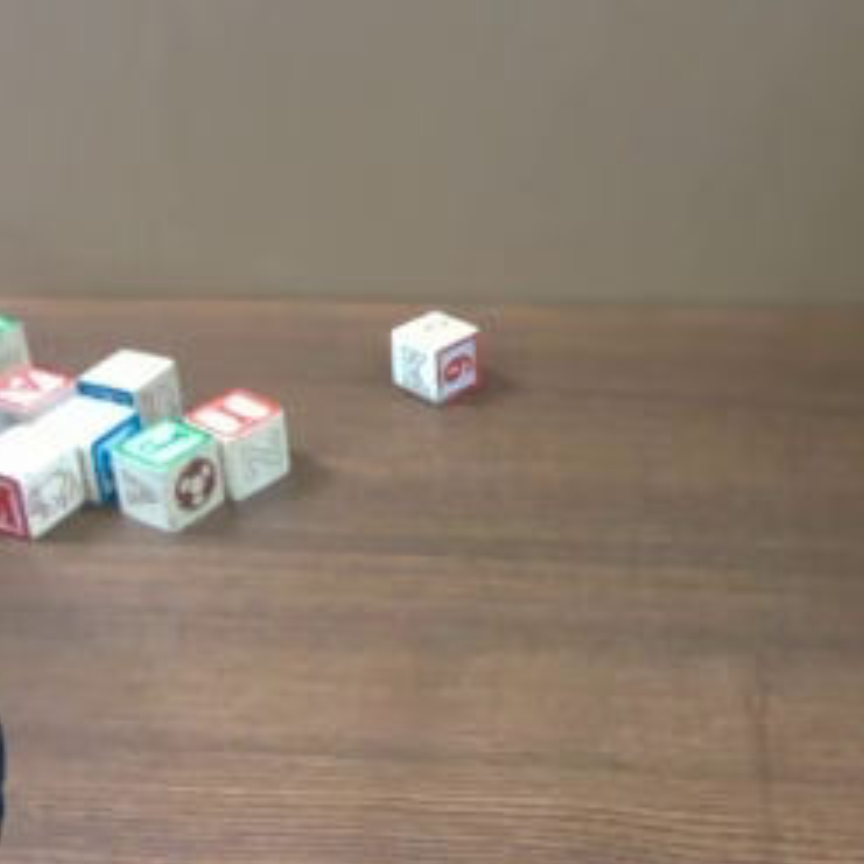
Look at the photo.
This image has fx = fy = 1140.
**If this photo were mirrored left to right, would the green-sided wooden cube at [166, 456] end up on the left half?**
No

**Sorting detections by x descending, would the green-sided wooden cube at [166, 456] come before or after an object sitting exactly at the image centre?**
After

